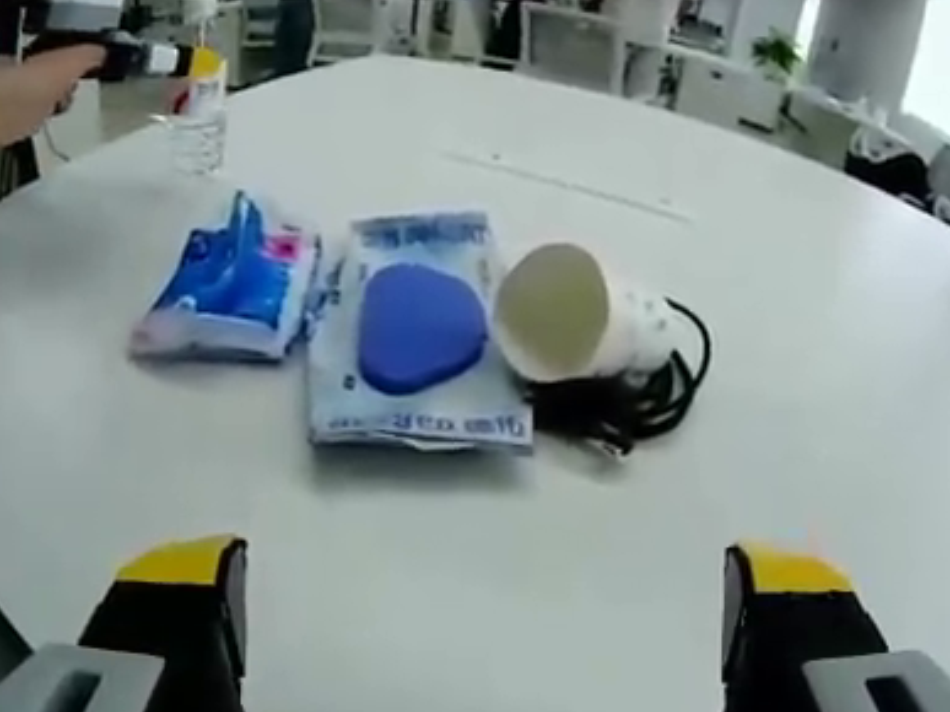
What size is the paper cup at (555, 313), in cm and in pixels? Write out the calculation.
Actual span ≈ 9.3 cm
Edge pixels: (494, 313), (668, 313)
Span in the image = 668 - 494 = 174 px
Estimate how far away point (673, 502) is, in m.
0.23
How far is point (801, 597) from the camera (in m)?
0.07
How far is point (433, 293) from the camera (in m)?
0.32
